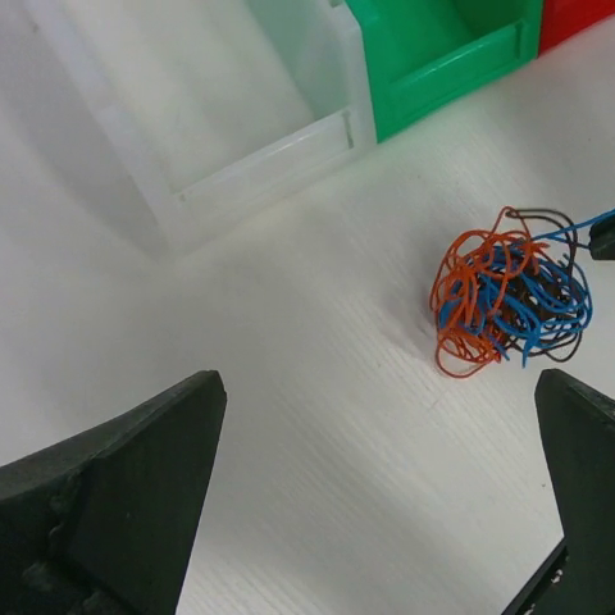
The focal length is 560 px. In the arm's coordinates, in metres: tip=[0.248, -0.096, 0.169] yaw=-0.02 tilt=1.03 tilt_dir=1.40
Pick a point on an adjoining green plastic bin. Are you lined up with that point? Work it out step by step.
Adjoining green plastic bin: at (450, 28)
Spot straight below the gripper: (308, 379)
Offset right in the image ~ 0.087 m
Offset up in the image ~ 0.221 m
Image right, in the arm's axes = (cos(yaw), sin(yaw)) = (cos(-0.02), sin(-0.02)) = (1.000, -0.020)
Image up, in the arm's axes = (-sin(yaw), cos(yaw)) = (0.020, 1.000)
Move = offset right * image right + offset up * image up = 0.087 * (1.000, -0.020) + 0.221 * (0.020, 1.000) = (0.091, 0.219) m
Target = tip + move = (0.248, -0.096) + (0.091, 0.219) = (0.339, 0.123) m
Distance to move = sqrt(0.091**2 + 0.219**2) = 0.237 m
Lined up (within 0.02 m)? 0.237 >= 0.02, so no
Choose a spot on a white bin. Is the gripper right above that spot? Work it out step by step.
White bin: at (223, 82)
Spot straight below the gripper: (308, 379)
Offset right in the image ~ -0.050 m
Offset up in the image ~ 0.164 m
Image right, in the arm's axes = (cos(yaw), sin(yaw)) = (cos(-0.02), sin(-0.02)) = (1.000, -0.020)
Image up, in the arm's axes = (-sin(yaw), cos(yaw)) = (0.020, 1.000)
Move = offset right * image right + offset up * image up = -0.050 * (1.000, -0.020) + 0.164 * (0.020, 1.000) = (-0.047, 0.165) m
Target = tip + move = (0.248, -0.096) + (-0.047, 0.165) = (0.201, 0.069) m
Distance to move = sqrt((-0.047)**2 + 0.165**2) = 0.172 m
Lined up (within 0.02 m)? 0.172 >= 0.02, so no
